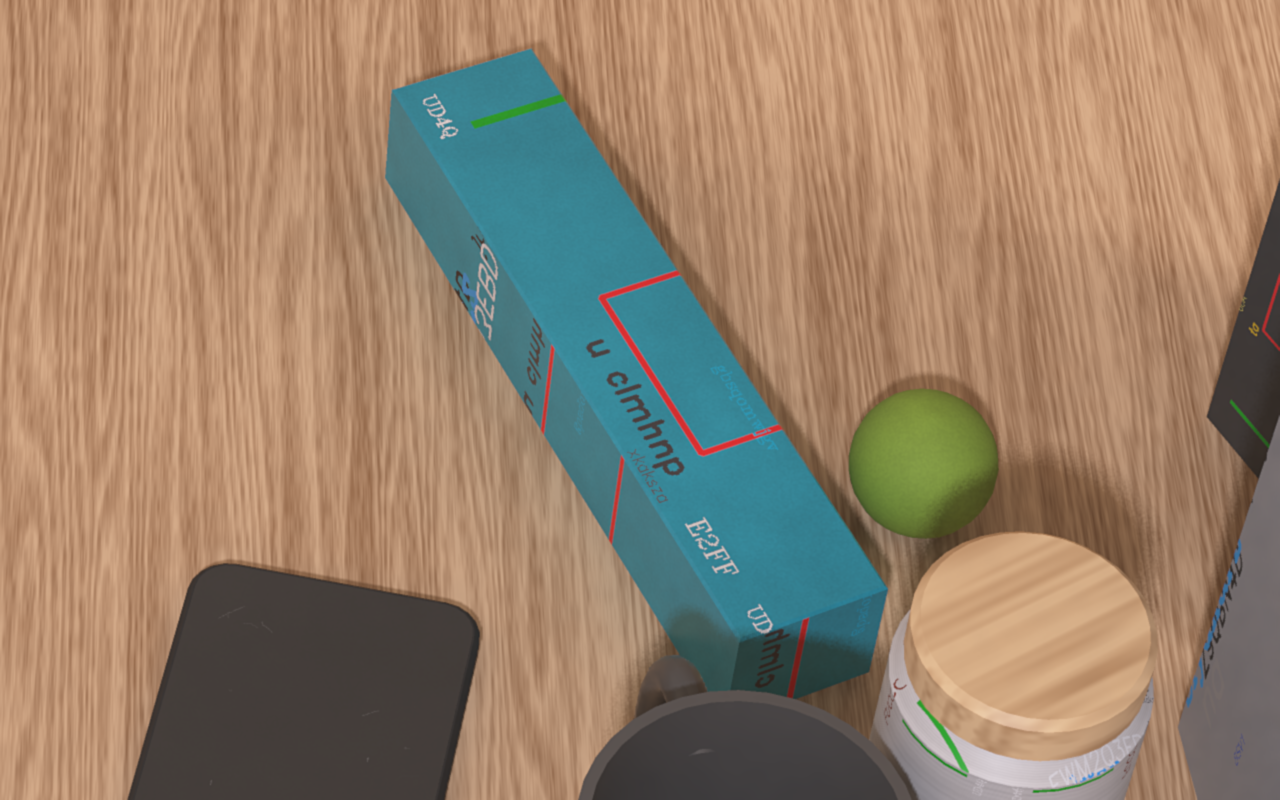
How far is it from the jar at pixel (1019, 675) over to the spot at pixel (251, 688) in centimeters? No need to be exact.
23 cm
What depth does the camera see the box at pixel (632, 383) at in centimeters? No need to be exact.
114 cm
How far away from the viewer does the ball at pixel (923, 463) sit in centimeters? No need to be exact.
113 cm
Work out how far the jar at pixel (1019, 675) is from the camera's viewpoint. Answer in centimeters. No need to be exact.
96 cm
How far off is the spot at pixel (744, 479) from whoever took this picture in centimeters? No need to be exact.
112 cm
